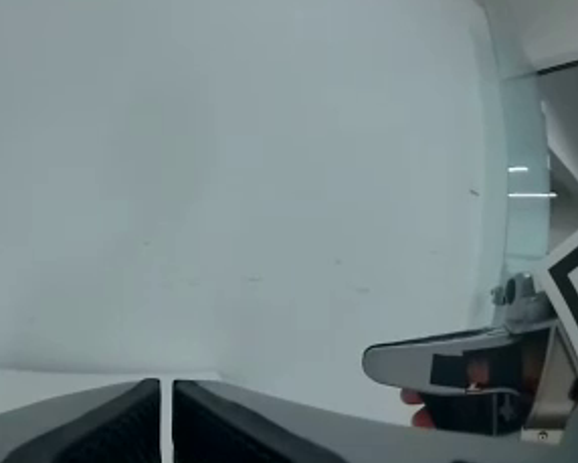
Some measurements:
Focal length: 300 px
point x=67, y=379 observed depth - 0.486m
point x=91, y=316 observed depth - 0.556m
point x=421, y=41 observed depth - 1.165m
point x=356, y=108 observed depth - 0.948m
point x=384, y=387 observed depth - 1.110m
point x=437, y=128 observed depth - 1.192m
